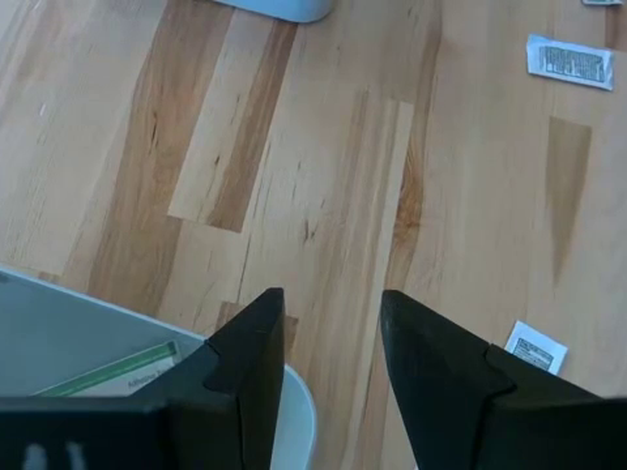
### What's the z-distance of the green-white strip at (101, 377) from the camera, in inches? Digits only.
8.4

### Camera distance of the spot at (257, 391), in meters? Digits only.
0.067

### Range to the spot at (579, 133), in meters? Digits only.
0.293

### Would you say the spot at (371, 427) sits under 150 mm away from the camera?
No

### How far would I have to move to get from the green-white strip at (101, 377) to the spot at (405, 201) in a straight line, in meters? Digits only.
0.198

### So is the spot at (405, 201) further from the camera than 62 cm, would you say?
No

